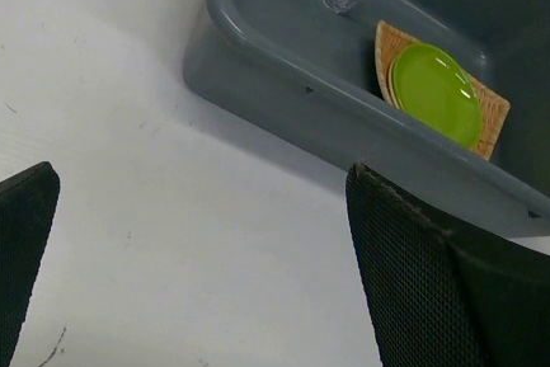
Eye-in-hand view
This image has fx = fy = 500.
Robot, how far are your fingertips from the plastic bin at pixel column 273, row 57, in mm?

Around 239 millimetres.

